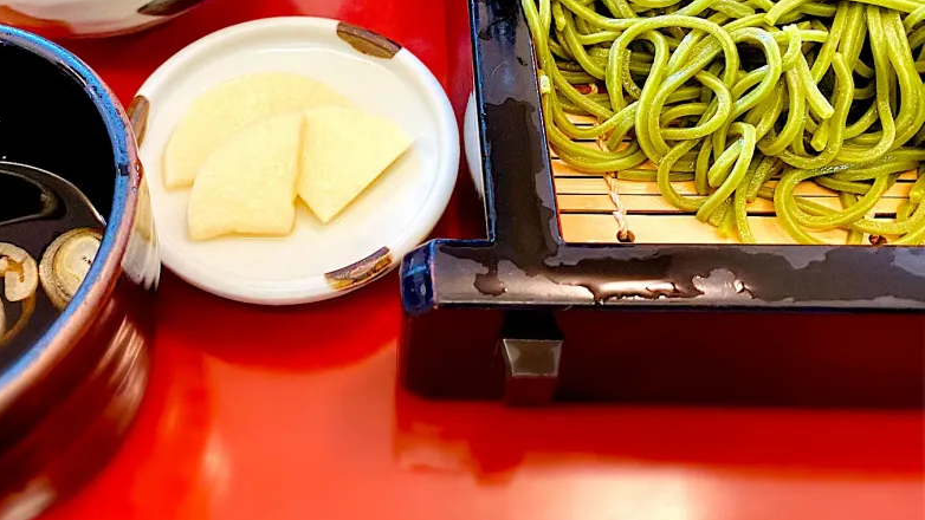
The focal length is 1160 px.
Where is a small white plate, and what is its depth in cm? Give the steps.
Pixel: (310, 239)
Opposite edges: (151, 192), (457, 130)
Size in the image = sqrt((457 - 151)**2 + (192 - 130)**2) = 312 px
True size ~ 8.7 cm
Depth = focal length * true size / size in the image = 1160 * 8.7 / 312 = 32.3 cm
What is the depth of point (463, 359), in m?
0.278
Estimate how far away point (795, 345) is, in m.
0.272
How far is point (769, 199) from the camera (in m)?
0.322
